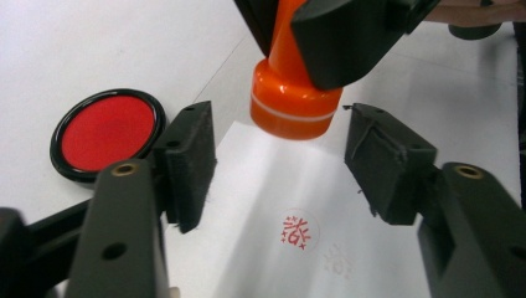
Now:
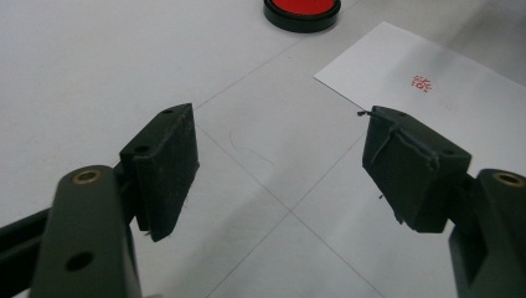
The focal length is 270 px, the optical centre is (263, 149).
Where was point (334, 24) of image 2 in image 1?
hidden
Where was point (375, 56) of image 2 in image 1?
[227, 196]
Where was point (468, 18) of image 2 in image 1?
hidden
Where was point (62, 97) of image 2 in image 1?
out of view
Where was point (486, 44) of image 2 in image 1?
hidden
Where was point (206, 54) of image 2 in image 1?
out of view
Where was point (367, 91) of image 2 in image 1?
[219, 279]
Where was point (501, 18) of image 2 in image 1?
[380, 64]
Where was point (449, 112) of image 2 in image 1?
[341, 276]
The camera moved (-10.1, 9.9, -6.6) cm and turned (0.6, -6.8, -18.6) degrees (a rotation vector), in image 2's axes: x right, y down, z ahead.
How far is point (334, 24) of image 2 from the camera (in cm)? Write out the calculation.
Same point in image 1: hidden, so can't triangulate
Estimated depth ≈ 24.1 cm
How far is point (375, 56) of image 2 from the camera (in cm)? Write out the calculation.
Same point in image 1: (227, 196)
Lens distortion: small
With the camera's turn undone = (227, 196) rotated by (-0.6, 6.8, 18.6) degrees = (245, 190)
Parallax in y = 190 - 56 = 134 px
Pixels from centre = 190 - 149 = 41 px
Depth = (focal length × move down - pixels from centre × move ahead) / parallax = (270 × 9.9 - 41 × (-6.6)) / 134 = (2673 - (-270.6)) / 134 = 2943.6 / 134 = 22.0 cm
